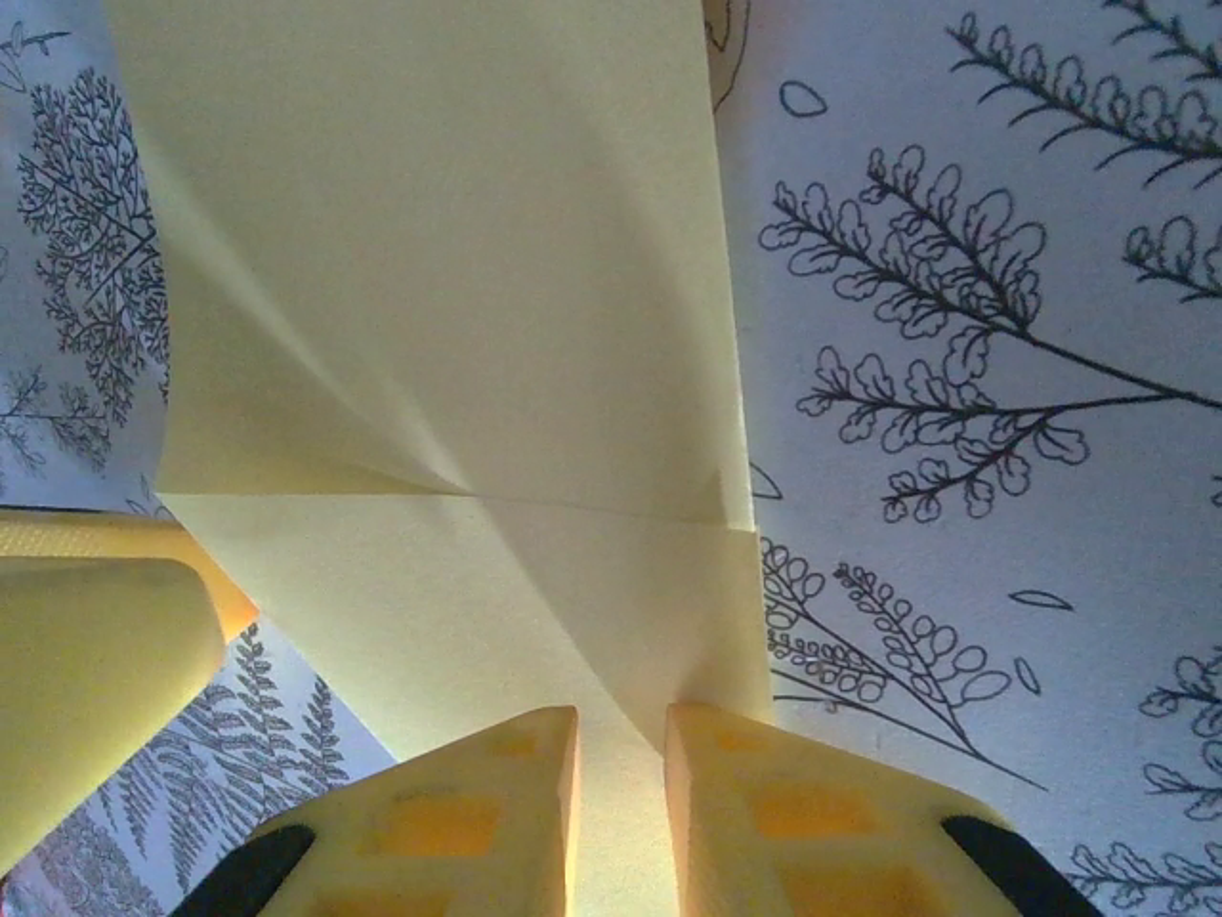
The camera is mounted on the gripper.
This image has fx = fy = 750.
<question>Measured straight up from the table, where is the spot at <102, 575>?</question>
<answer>3.6 cm</answer>
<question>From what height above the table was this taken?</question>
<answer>7.3 cm</answer>
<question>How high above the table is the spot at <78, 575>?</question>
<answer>3.8 cm</answer>
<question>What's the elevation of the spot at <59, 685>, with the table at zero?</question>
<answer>4.4 cm</answer>
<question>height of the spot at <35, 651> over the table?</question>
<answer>4.5 cm</answer>
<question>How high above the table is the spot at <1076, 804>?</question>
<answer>0.0 cm</answer>
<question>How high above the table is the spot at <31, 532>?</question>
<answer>2.5 cm</answer>
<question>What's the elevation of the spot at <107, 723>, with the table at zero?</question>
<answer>4.2 cm</answer>
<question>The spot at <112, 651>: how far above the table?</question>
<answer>3.9 cm</answer>
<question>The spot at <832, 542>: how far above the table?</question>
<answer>0.0 cm</answer>
